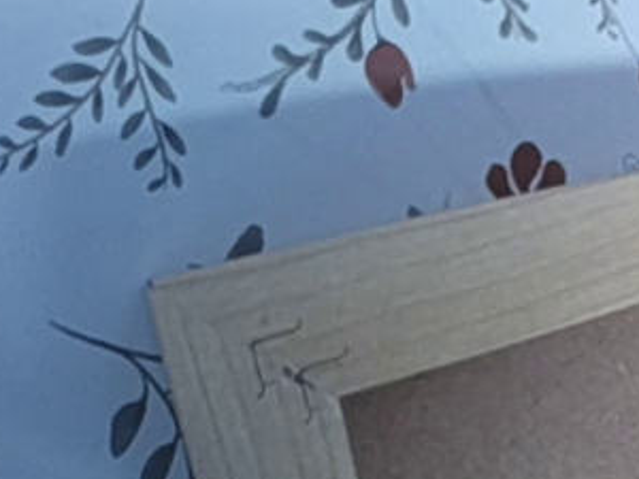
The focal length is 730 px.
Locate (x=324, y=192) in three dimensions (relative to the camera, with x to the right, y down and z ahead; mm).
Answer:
(1, -7, 109)

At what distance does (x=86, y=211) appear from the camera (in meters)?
0.100

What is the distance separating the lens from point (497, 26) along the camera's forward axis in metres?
0.119

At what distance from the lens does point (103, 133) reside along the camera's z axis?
0.101 meters

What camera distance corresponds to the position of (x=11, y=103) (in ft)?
0.319

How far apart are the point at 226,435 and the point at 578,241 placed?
2.03 inches

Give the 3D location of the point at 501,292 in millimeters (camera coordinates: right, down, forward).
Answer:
(23, 7, 90)

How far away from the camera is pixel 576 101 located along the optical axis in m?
0.122

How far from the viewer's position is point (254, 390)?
0.272 ft

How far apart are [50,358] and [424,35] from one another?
3.00 inches

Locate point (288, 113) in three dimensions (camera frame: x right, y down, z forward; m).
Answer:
(-0.005, -0.019, 0.108)

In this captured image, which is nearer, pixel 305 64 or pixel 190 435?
pixel 190 435

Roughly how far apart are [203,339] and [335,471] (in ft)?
0.074

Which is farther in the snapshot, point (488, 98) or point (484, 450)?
point (488, 98)

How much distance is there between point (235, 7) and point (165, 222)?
3.4cm

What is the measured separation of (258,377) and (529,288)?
36 millimetres

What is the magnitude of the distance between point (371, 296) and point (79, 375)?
0.044 meters

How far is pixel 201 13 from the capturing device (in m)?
0.105

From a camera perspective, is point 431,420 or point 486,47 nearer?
point 431,420

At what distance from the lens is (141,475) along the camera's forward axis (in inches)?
3.91

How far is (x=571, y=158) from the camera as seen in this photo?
4.77 inches
